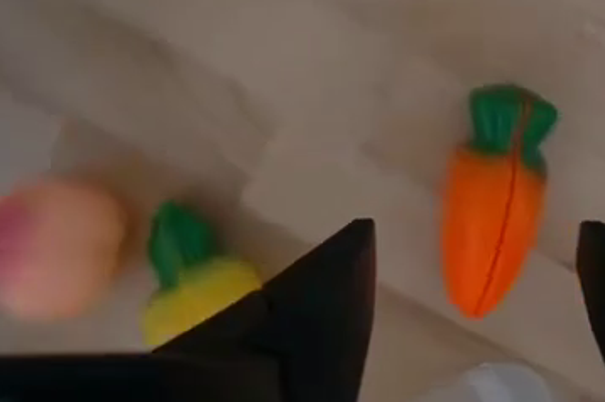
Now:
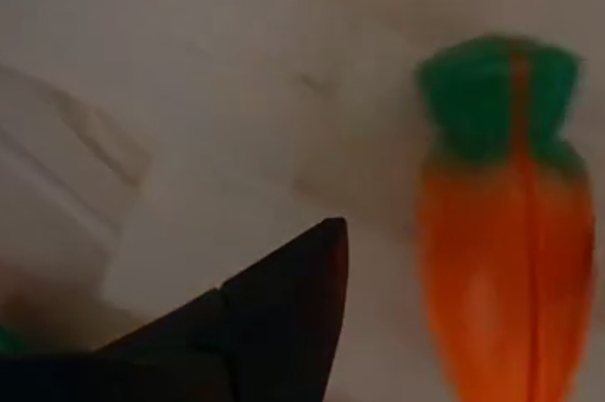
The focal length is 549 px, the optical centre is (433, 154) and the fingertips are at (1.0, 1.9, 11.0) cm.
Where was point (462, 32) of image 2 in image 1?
[477, 71]
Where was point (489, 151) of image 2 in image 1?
[496, 150]
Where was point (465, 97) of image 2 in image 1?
[490, 119]
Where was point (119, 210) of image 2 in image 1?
[256, 153]
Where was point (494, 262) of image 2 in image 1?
[485, 214]
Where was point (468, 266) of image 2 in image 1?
[470, 214]
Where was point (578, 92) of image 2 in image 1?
[554, 128]
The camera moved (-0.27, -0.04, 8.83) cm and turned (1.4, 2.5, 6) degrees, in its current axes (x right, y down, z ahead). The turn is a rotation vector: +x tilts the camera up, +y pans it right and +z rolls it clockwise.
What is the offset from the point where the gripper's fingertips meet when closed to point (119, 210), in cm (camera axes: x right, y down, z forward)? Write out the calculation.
In image 1: (256, 153)
Lens distortion: small
Without the rotation = (256, 153) rotated by (-1.4, -2.5, -6) degrees = (231, 187)
Parallax in x = 231 - 119 = 112 px
Pixels from centre = 231 - 433 = -202 px
Depth = (focal length × move right - pixels from centre × move ahead) / parallax = (549 × (-0.27) - (-202) × 8.83) / 112 = (-148.23 - (-1783.66)) / 112 = 1635.43 / 112 = 14.6 cm
Right of the camera = (x - centre x) × depth / focal length = (119 - 433) × 14.6 / 549 = -8.4 cm
Down from the camera = (y - centre y) × depth / focal length = (210 - 154) × 14.6 / 549 = 1.5 cm
From the fingertips = (right, down, depth) - fingertips = (-8.4, 1.5, 14.6) - (1.0, 1.9, 11.0) = (-9.4, -0.4, 3.6) cm
Is that point where the fingertips would close? no
